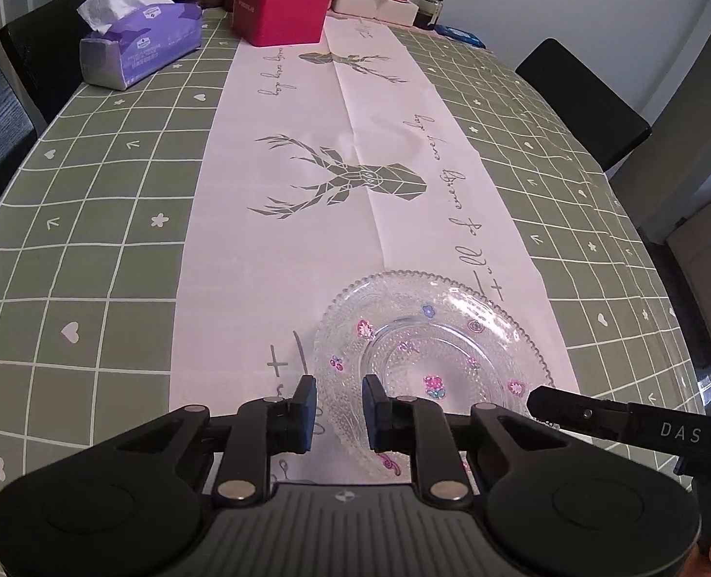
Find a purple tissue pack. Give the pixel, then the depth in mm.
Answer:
(141, 41), 301 mm

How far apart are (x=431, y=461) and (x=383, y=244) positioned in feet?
0.728

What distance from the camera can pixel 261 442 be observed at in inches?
2.95

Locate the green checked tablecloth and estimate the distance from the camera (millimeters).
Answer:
(75, 245), 211 millimeters

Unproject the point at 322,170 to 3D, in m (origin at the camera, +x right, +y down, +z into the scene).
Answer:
(-0.029, -0.106, 0.312)

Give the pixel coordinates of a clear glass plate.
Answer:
(432,348)

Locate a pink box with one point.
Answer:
[281,6]

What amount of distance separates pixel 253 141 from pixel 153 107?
13.7 centimetres

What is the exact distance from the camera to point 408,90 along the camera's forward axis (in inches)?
17.87

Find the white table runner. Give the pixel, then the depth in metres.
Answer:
[333, 207], 0.288 metres

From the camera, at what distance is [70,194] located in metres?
0.232

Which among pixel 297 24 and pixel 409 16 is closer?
pixel 297 24

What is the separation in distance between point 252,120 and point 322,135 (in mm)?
75

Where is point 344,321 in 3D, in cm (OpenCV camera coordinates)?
(-0.6, 1.8, 19.9)

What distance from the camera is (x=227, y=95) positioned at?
1.151ft

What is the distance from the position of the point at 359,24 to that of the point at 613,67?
94.5 cm

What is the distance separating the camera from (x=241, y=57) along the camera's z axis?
1.361ft

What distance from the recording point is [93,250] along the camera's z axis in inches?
8.40

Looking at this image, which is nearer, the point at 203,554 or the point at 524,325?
the point at 203,554

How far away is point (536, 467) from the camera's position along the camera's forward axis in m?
0.061

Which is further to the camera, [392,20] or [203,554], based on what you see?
[392,20]

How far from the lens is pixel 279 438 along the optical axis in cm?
9.4
